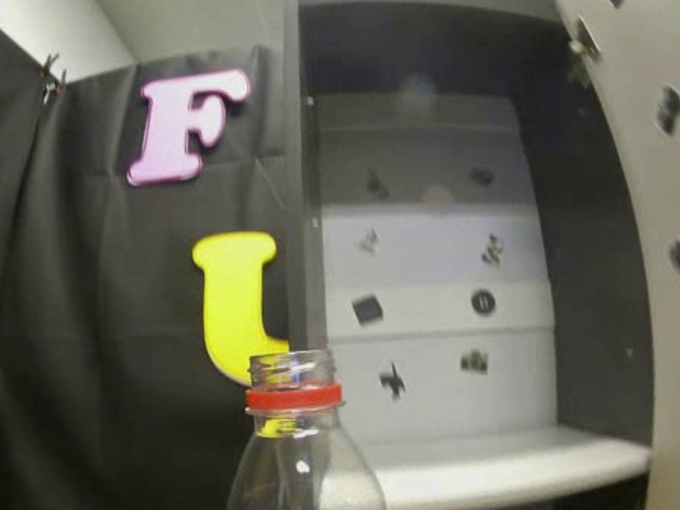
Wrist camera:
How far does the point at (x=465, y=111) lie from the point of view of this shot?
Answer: Somewhere near 75.8 centimeters.
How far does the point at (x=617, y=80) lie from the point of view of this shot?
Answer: Somewhere near 41.8 centimeters.
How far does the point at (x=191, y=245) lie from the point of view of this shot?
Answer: Somewhere near 91.1 centimeters.
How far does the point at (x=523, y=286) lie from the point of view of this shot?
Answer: Somewhere near 66.4 centimeters.
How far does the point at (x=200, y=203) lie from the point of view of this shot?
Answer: Somewhere near 95.0 centimeters.
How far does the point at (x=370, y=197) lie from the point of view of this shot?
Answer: Somewhere near 71.2 centimeters.
